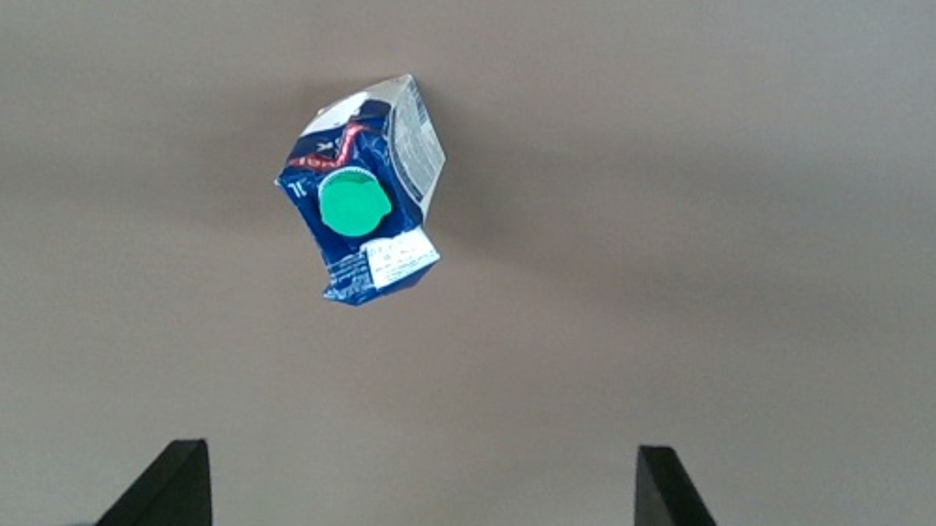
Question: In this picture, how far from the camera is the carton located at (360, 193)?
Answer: 34.8cm.

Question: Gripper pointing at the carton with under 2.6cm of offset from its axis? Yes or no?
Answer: No.

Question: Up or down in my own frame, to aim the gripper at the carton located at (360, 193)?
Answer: Up.

